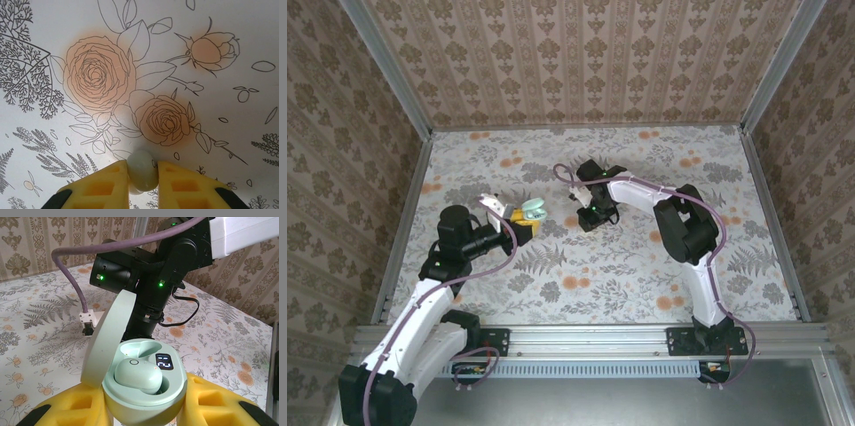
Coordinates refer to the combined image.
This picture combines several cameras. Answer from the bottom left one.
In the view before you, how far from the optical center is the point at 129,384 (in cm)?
6.9

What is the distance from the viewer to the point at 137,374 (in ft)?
0.23

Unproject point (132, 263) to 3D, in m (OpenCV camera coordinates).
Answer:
(-0.012, -0.079, 0.231)

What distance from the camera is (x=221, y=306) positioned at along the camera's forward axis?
668mm

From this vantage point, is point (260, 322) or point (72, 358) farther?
point (260, 322)

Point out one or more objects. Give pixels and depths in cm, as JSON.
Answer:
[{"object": "mint-green charging case", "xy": [144, 401], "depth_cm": 6.2}, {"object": "lit display", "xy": [164, 361], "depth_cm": 8.8}]

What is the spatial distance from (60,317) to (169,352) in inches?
15.42

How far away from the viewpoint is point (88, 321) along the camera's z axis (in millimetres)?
267

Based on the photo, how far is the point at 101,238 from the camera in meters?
0.71

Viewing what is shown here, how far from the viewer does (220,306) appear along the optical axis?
2.194ft

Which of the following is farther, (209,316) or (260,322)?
(260,322)

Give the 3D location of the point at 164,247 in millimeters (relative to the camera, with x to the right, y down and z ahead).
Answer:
(28, -91, 207)

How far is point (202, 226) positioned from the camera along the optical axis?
192mm

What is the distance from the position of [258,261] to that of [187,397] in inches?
29.51

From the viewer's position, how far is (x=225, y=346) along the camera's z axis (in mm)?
486

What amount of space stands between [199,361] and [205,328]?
14.8 centimetres

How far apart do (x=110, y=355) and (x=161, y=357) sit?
0.138 feet

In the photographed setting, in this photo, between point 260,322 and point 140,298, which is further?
point 260,322
